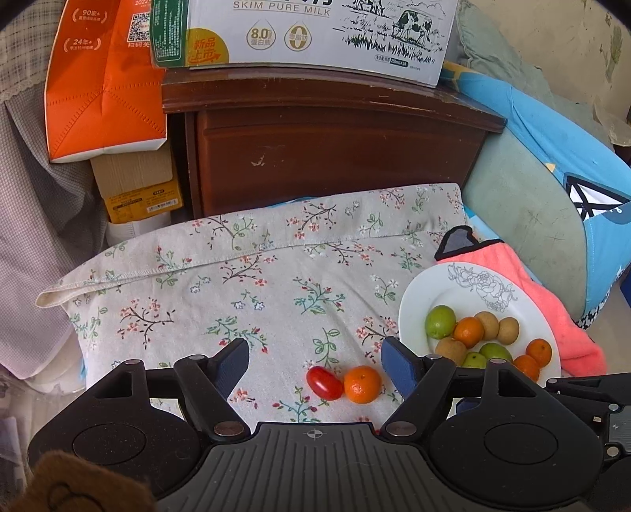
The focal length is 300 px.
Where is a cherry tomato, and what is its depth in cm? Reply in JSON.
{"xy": [323, 383], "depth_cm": 20.3}
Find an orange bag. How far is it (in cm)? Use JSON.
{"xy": [103, 79], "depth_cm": 22.5}
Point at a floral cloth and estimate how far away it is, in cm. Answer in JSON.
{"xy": [236, 275], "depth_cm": 28.4}
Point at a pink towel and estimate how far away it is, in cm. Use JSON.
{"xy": [552, 307], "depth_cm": 28.2}
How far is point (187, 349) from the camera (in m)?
0.219
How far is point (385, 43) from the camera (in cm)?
27.5
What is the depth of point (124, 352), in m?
0.204
